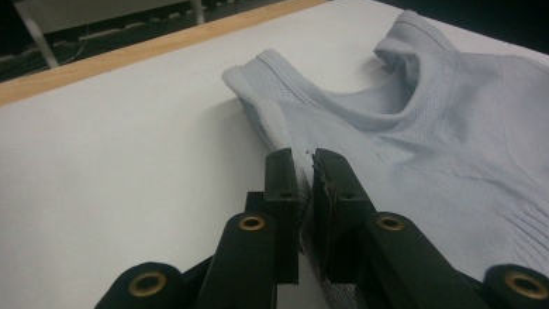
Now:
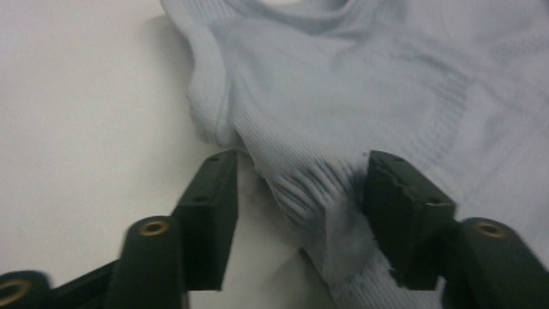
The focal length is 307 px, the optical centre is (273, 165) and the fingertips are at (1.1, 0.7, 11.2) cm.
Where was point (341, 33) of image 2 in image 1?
[398, 140]
